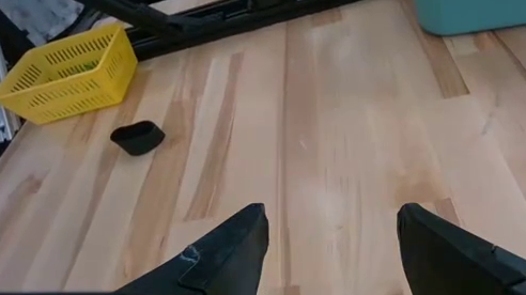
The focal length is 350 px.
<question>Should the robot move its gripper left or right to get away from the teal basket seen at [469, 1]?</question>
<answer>Left.</answer>
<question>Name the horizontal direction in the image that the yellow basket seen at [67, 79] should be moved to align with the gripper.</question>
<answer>Right.</answer>
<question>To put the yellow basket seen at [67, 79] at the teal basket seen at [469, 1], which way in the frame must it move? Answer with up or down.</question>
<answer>Up.</answer>
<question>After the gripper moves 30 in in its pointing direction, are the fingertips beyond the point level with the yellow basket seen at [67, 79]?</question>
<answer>Yes.</answer>
